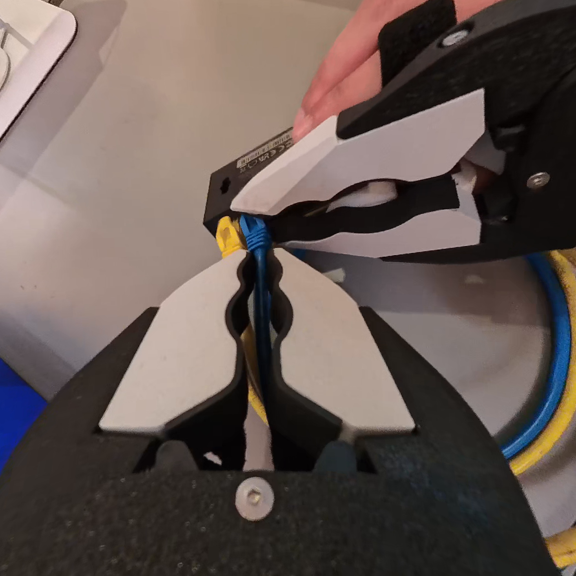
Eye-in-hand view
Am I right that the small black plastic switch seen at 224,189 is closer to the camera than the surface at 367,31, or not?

No.

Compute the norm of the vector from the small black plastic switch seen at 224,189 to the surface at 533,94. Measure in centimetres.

~12.8 centimetres

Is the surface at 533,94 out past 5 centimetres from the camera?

Yes.

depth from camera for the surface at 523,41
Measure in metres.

It's roughly 0.079 metres from the lens.

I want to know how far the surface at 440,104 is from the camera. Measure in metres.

Approximately 0.092 metres.

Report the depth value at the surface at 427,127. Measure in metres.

Somewhere near 0.098 metres.

